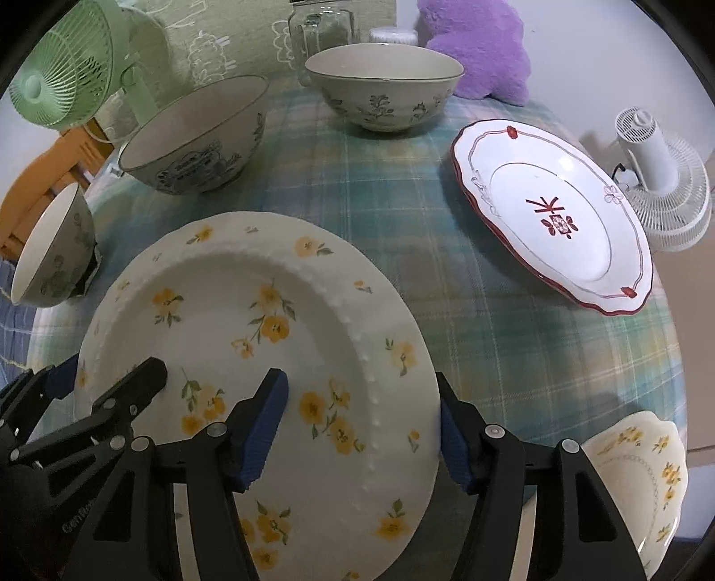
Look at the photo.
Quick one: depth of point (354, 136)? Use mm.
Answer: Estimated at 201 millimeters.
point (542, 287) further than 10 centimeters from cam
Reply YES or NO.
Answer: YES.
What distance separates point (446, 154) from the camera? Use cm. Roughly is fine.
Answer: Point (446, 154) sits about 19 centimeters away.
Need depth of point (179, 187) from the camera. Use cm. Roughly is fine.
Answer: Approximately 14 centimeters.
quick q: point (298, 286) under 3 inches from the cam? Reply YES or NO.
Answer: NO.
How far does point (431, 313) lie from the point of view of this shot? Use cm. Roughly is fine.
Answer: About 14 centimeters from the camera.
